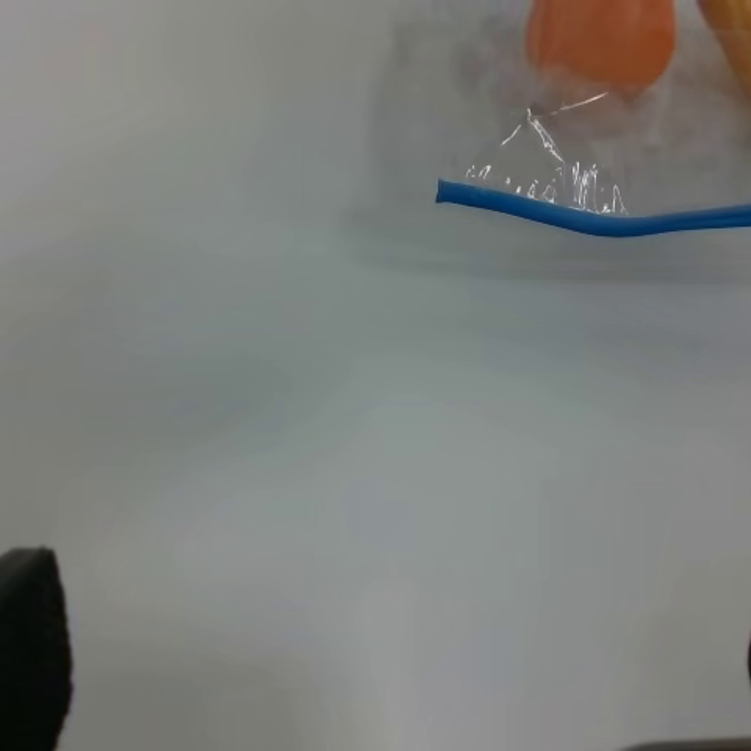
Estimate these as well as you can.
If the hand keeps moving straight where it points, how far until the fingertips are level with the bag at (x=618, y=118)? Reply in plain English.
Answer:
The forward distance from the fingertips along the gripper's pointing direction to the bag at (x=618, y=118) is 43.0 centimeters.
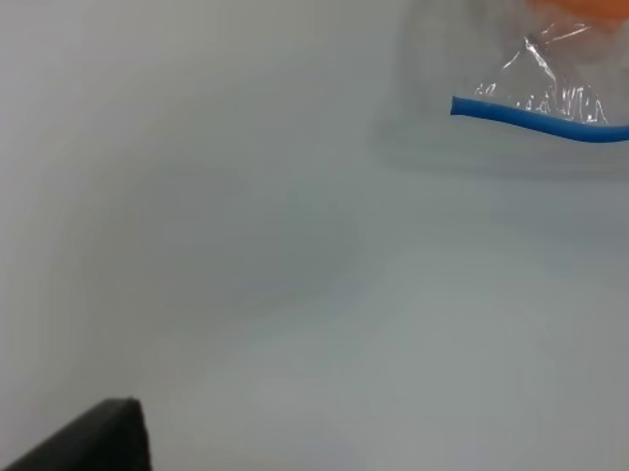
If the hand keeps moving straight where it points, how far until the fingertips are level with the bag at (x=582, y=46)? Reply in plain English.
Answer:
The forward distance from the fingertips along the gripper's pointing direction to the bag at (x=582, y=46) is 43.3 centimeters.
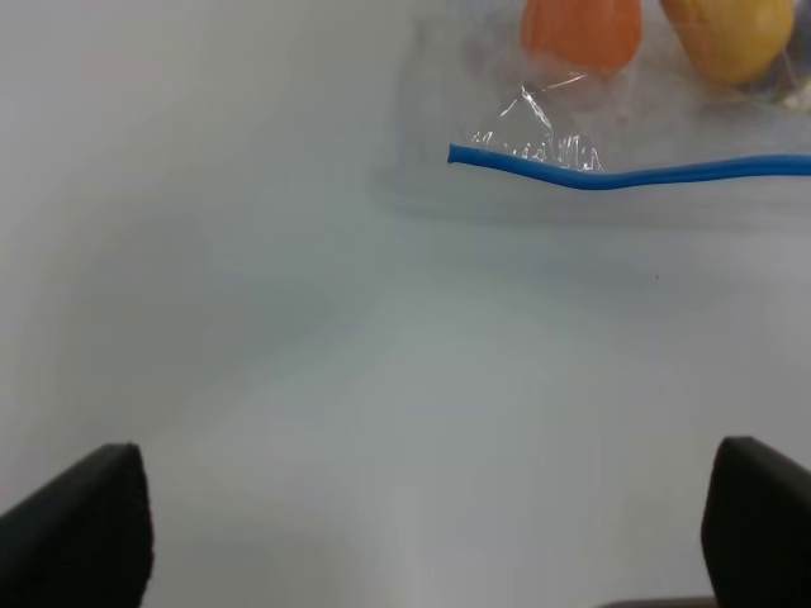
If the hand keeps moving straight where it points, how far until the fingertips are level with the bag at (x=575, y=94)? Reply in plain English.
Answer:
The forward distance from the fingertips along the gripper's pointing direction to the bag at (x=575, y=94) is 43.2 centimeters.
